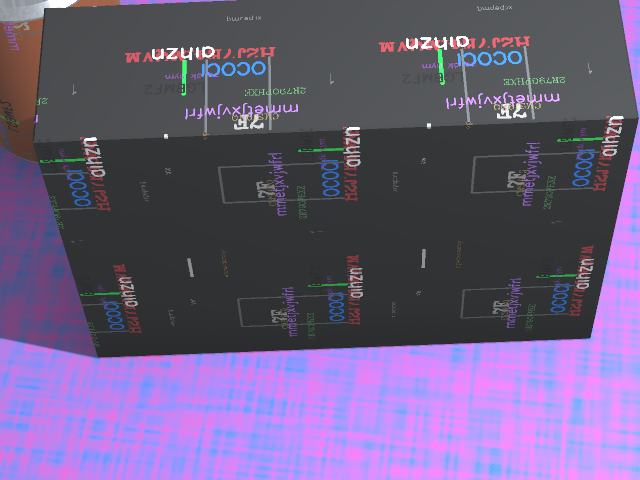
1. I want to know how far the box located at (334, 169) is from the camera.
59 cm.
2. Please estimate how far the box located at (334, 169) lies from pixel (638, 458).
My estimate is 19 cm.
3. camera to pixel (14, 99) distance pls
Somewhere near 72 cm.
